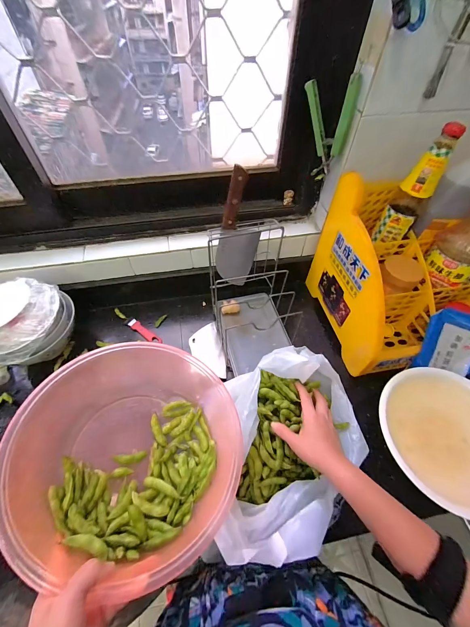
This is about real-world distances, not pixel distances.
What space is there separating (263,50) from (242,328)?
0.61 m

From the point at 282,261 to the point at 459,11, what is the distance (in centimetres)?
52.0

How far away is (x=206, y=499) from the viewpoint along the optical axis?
346mm

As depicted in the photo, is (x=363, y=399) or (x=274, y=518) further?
(x=363, y=399)

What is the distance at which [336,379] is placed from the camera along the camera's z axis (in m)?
0.52

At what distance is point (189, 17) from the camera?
1.686 feet

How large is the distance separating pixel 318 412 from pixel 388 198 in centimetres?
49.4

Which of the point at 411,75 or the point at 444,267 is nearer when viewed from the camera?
the point at 411,75

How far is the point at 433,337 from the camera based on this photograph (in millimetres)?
559

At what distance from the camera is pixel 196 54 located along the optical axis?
1.827ft

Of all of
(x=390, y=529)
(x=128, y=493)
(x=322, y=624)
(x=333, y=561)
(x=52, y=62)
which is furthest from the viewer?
(x=333, y=561)

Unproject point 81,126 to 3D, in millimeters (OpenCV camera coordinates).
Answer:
(-340, -417, 589)

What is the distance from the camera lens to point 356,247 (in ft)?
1.75

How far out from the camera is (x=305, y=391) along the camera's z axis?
0.46 meters

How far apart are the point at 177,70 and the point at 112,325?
1.993 ft

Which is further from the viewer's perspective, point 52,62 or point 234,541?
point 52,62

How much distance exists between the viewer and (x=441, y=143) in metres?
0.46

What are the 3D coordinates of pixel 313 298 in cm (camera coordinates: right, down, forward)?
(22.8, -4.4, 77.2)

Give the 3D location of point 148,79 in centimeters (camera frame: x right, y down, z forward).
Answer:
(-18.7, -50.9, 57.5)

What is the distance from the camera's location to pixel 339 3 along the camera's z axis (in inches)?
16.71

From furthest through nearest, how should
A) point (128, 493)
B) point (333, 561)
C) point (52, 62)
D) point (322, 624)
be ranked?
point (333, 561) > point (52, 62) > point (128, 493) > point (322, 624)

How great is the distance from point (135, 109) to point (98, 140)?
0.11 m

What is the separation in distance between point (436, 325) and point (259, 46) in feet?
2.26
